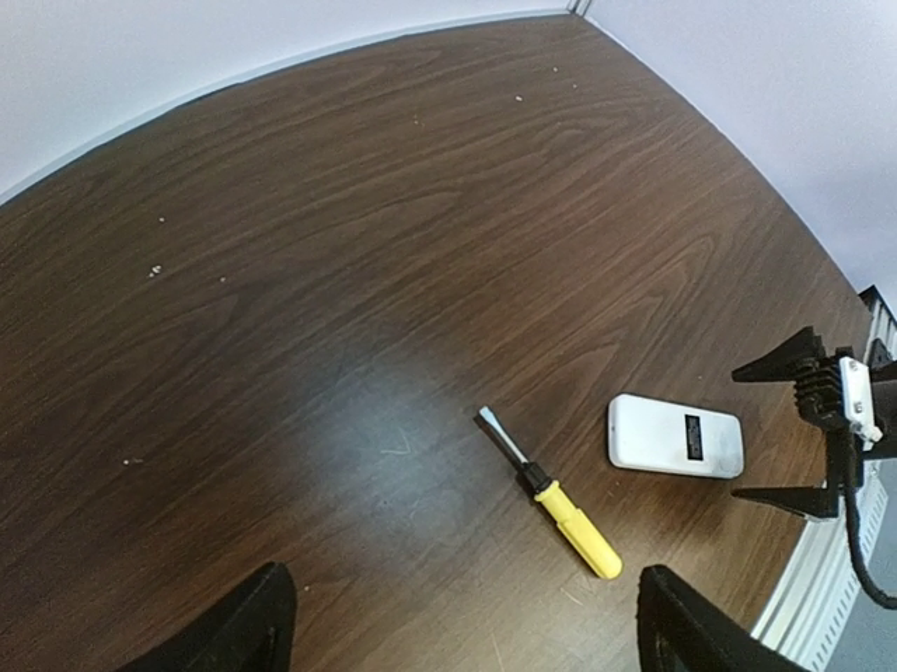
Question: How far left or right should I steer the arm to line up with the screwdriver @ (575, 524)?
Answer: From here, 7.2cm to the right.

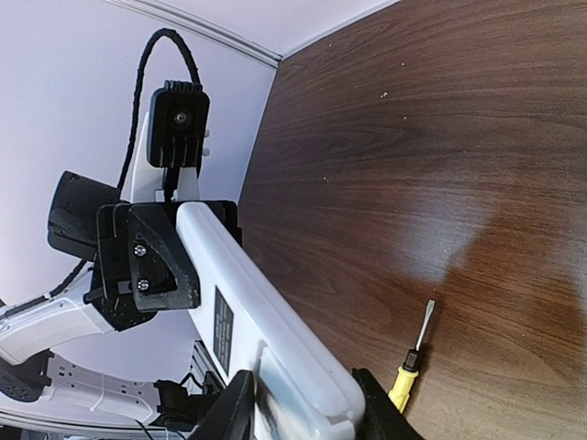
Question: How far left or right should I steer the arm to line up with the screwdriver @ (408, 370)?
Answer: From here, 9.6cm to the right.

